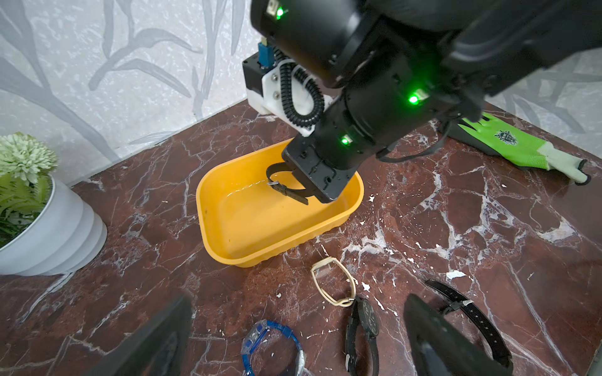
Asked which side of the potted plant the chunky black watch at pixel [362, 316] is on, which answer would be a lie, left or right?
left
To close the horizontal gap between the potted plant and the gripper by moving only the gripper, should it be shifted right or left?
left
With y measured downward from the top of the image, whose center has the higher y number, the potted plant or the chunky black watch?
the chunky black watch
